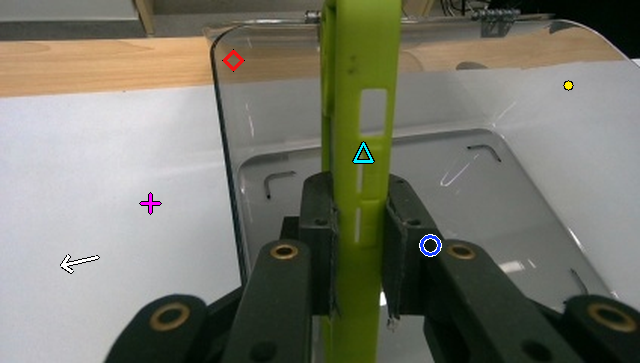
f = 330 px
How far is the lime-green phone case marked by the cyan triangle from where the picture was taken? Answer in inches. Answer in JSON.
{"value_in": 3.4}

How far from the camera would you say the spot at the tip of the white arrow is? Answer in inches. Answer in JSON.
{"value_in": 7.0}

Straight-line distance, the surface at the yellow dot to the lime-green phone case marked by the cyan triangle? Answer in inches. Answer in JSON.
{"value_in": 14.3}

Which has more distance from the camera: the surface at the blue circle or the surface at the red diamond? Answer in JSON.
{"value": "surface at the red diamond"}

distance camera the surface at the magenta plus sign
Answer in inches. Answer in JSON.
{"value_in": 8.0}

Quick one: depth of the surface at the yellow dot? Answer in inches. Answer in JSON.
{"value_in": 13.3}

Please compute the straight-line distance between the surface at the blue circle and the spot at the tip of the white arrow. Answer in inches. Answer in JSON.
{"value_in": 7.8}

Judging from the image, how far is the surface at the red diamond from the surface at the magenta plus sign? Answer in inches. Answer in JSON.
{"value_in": 4.2}

